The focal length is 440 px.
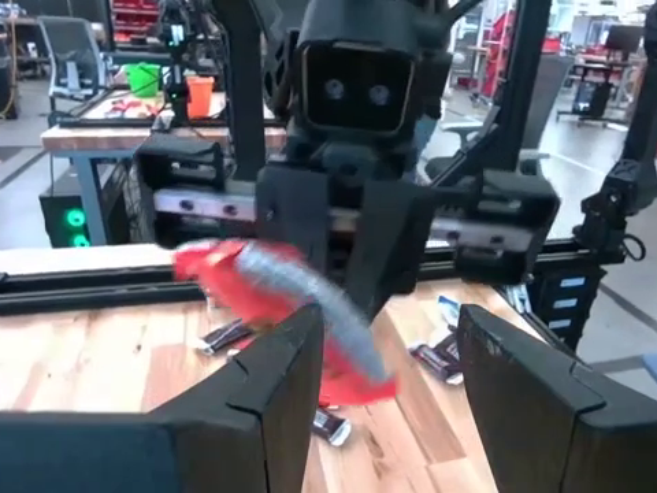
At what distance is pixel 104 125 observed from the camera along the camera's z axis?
1.607 m

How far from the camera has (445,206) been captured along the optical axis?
200 mm

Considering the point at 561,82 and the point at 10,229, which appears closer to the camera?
the point at 561,82

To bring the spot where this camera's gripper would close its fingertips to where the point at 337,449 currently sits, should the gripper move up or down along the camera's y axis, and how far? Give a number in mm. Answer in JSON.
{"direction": "down", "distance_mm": 168}

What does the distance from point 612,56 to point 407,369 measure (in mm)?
5978

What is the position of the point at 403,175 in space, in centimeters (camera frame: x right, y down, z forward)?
(3.5, -3.2, 20.3)

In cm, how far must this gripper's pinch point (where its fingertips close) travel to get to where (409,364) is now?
42.6

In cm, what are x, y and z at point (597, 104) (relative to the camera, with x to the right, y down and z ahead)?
(324.1, -170.8, 512.9)

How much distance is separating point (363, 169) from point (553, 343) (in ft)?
1.577

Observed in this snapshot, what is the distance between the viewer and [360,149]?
0.632 feet

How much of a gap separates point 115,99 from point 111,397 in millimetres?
1925

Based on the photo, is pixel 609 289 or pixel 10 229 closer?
pixel 609 289

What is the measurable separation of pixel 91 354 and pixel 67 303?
0.358 ft

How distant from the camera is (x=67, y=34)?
12.971 ft

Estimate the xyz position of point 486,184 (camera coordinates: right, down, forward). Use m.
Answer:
(0.070, -0.027, 0.192)

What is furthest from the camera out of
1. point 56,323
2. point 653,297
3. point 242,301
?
point 653,297

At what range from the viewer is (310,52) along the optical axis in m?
0.171

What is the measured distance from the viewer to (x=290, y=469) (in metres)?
0.073

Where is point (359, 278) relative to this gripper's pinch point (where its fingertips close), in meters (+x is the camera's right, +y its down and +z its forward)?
(-0.005, -0.008, 0.052)

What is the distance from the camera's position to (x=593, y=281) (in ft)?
2.436

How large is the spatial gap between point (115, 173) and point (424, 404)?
200.8 centimetres

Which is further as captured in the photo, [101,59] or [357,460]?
[101,59]

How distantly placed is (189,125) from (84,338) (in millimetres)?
1241

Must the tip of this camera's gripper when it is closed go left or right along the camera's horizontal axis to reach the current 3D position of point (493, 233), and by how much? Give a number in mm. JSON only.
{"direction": "right", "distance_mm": 59}

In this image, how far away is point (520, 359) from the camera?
7.3cm

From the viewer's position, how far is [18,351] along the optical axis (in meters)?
0.519

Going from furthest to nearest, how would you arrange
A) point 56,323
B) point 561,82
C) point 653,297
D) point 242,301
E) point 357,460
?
point 653,297
point 561,82
point 56,323
point 357,460
point 242,301
